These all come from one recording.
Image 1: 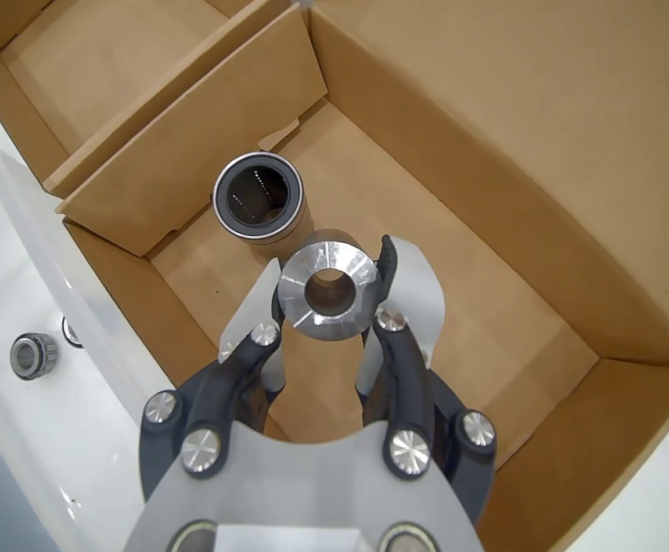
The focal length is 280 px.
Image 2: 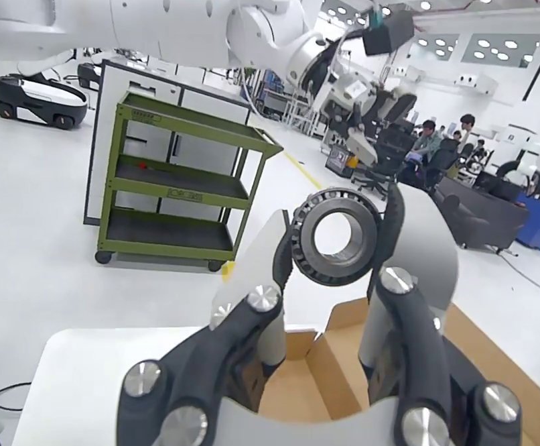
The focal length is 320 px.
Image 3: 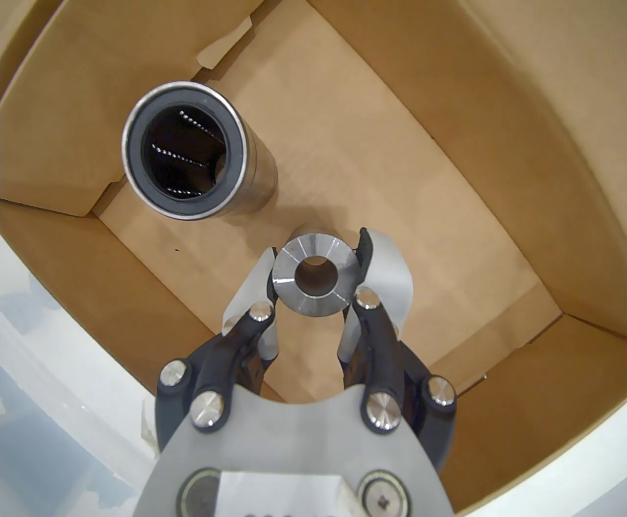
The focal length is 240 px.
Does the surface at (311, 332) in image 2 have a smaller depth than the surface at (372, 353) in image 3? no
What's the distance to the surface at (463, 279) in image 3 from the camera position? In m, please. 0.156 m
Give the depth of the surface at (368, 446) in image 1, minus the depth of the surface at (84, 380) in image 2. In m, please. -0.431 m
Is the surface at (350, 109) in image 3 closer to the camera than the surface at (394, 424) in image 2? no
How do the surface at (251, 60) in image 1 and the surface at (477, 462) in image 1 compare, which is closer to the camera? the surface at (477, 462) in image 1
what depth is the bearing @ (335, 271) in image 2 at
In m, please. 0.129 m
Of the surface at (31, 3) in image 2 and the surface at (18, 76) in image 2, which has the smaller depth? the surface at (31, 3) in image 2
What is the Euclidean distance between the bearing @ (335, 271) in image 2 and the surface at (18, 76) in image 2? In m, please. 3.392 m
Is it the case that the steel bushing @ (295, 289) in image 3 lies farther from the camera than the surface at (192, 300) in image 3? no
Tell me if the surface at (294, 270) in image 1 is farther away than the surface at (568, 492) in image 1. no
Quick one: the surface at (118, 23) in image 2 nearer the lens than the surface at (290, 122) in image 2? yes
